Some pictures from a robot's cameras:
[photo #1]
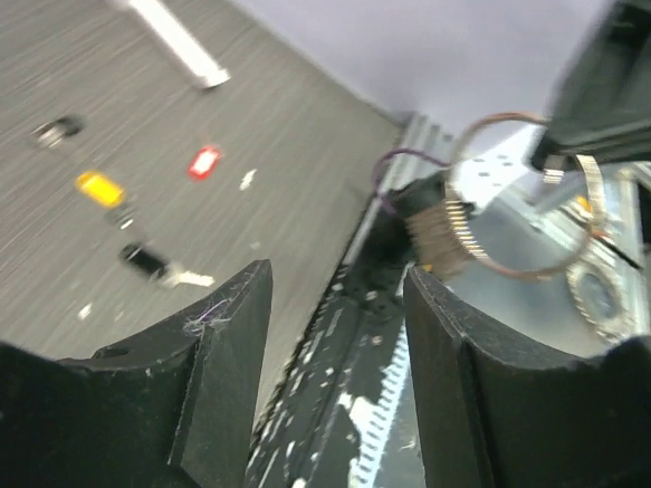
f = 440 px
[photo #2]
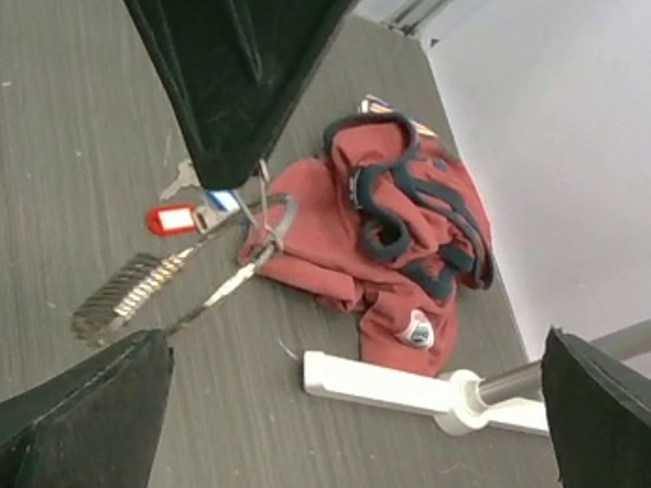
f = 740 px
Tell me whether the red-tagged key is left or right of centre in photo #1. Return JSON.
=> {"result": "left"}
